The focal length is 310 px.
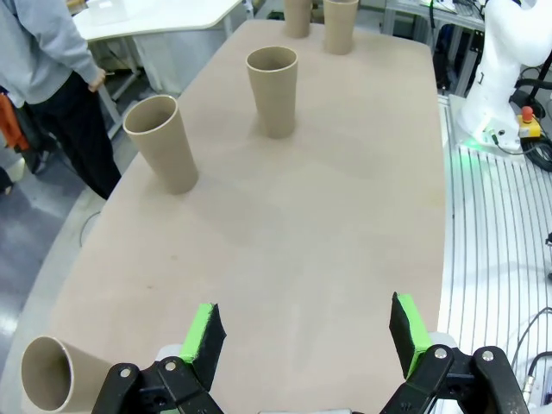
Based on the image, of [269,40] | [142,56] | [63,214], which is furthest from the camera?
[142,56]

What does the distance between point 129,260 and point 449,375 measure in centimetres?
49.3

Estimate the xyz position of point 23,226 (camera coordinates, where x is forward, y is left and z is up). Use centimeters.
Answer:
(163.6, 173.3, -8.7)

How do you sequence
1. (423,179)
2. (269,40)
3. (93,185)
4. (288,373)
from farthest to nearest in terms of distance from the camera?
(93,185)
(269,40)
(423,179)
(288,373)

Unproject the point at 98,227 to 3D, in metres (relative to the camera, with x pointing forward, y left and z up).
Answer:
(0.510, 0.328, -0.025)

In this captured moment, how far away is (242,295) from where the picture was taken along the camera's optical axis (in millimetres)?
434

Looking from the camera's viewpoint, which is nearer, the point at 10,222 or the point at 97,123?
the point at 97,123

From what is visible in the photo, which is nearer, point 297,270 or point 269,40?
point 297,270

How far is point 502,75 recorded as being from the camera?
1.904ft

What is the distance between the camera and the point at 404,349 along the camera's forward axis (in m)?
0.107

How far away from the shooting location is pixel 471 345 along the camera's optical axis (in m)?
0.483

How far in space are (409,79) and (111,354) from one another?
85.3 centimetres

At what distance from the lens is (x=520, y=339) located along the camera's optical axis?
467 mm

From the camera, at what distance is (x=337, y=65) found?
72.9 centimetres

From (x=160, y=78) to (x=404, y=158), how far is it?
6.890 ft

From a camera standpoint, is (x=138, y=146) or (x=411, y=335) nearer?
(x=411, y=335)

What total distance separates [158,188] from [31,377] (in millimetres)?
391

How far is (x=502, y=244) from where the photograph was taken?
0.586 meters

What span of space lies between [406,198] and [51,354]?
22.50 inches

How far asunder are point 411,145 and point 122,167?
1752mm

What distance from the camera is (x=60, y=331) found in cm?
40.4

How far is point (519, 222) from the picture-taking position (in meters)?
0.611

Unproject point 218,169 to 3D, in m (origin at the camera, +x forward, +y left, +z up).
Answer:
(0.561, 0.108, 0.081)
